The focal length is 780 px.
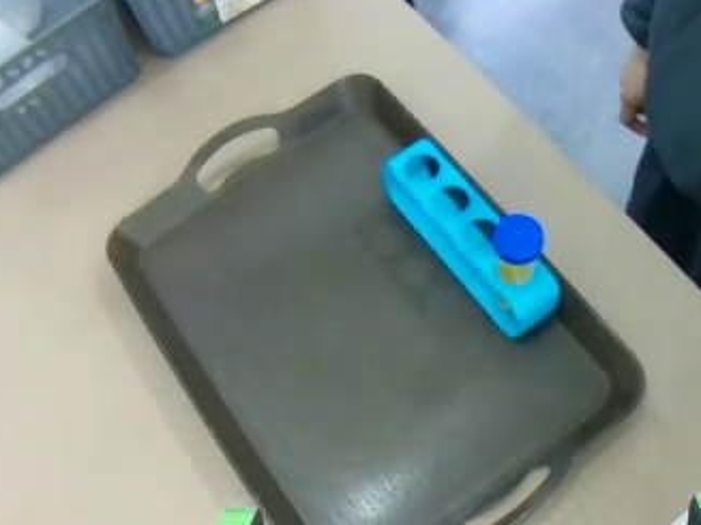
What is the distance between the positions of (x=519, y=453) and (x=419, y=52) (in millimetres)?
396

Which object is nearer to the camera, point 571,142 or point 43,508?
point 43,508

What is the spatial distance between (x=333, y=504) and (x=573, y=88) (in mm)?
1488

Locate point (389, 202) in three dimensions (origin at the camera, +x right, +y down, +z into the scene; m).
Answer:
(0.032, -0.051, 0.661)

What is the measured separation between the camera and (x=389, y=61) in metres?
0.74

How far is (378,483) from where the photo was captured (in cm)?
55.9

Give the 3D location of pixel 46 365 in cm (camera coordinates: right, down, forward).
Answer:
(-27.3, 8.8, 65.5)

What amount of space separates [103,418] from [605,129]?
1.44m

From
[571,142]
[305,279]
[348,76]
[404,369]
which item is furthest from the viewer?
[571,142]

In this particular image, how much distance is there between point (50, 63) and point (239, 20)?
209 millimetres

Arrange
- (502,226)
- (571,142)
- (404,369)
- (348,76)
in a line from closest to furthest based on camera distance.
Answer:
(502,226)
(404,369)
(348,76)
(571,142)

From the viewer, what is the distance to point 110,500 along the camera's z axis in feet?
1.94

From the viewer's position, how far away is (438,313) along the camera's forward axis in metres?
0.61

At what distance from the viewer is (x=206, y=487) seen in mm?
583

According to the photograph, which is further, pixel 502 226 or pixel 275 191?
pixel 275 191

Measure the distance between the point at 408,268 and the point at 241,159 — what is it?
0.642 feet

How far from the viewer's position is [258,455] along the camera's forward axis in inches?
22.91

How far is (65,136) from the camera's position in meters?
0.77

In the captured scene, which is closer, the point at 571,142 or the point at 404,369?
the point at 404,369

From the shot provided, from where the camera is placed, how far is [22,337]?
2.204 feet

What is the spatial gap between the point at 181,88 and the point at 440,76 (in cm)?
26.2

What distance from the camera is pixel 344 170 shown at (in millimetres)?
684

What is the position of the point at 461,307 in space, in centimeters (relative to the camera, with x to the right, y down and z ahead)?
(8.7, 3.5, 60.7)
